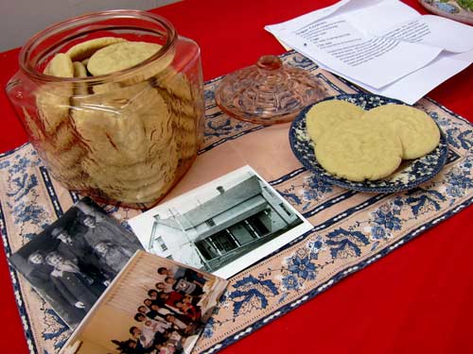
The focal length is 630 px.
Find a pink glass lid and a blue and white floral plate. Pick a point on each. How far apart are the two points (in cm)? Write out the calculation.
Pink glass lid: at (268, 92), depth ≈ 76.9 cm
Blue and white floral plate: at (386, 184), depth ≈ 62.4 cm
Offset in the image plane ≈ 15.7 cm
Depth offset = 76.9 − 62.4 = 14.5 cm
Distance = √(offset in the image plane² + depth offset²) = √(15.7² + 14.5²) = 21.4 cm
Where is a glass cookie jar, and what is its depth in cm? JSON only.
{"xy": [113, 109], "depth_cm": 56.9}
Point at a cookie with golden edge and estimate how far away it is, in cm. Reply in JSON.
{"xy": [359, 150], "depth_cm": 63.4}
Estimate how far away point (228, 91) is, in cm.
79.4
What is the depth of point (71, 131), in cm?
58.6
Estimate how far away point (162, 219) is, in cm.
63.7
